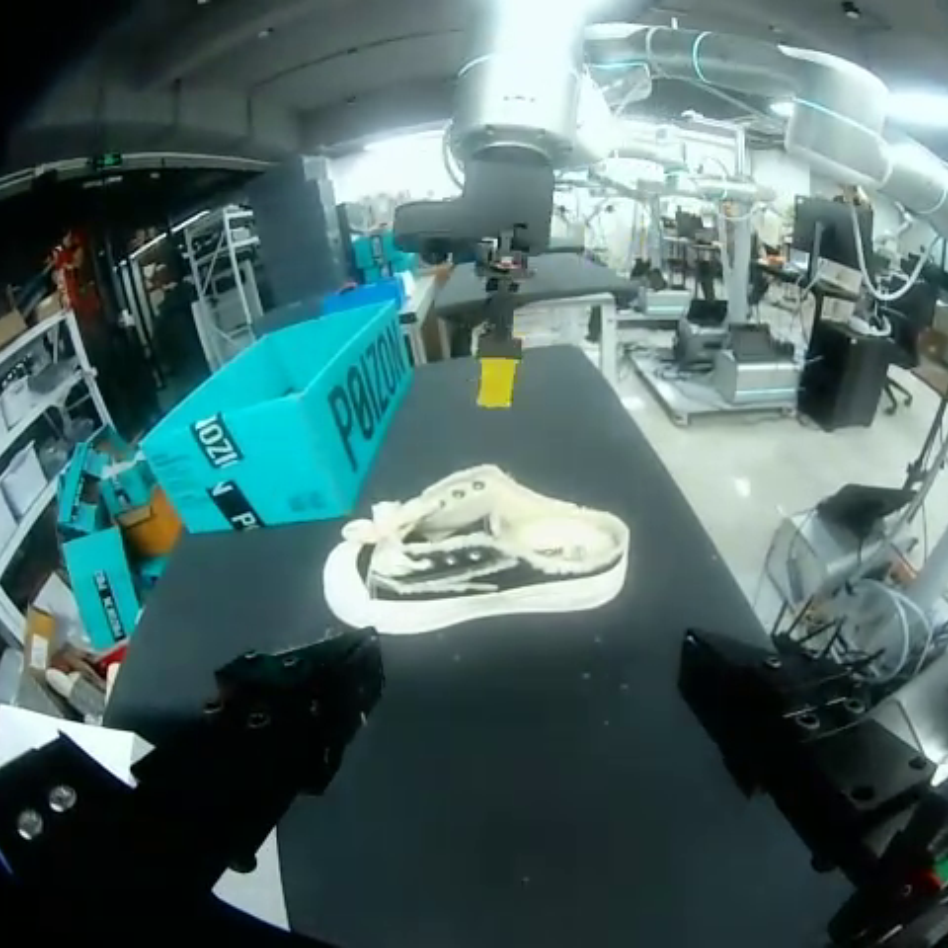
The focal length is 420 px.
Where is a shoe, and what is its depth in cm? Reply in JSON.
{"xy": [520, 561], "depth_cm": 30.8}
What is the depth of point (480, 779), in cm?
23.2
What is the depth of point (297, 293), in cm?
149.5
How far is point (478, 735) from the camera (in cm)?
25.9
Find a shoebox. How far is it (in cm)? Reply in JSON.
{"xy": [273, 443], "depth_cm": 37.7}
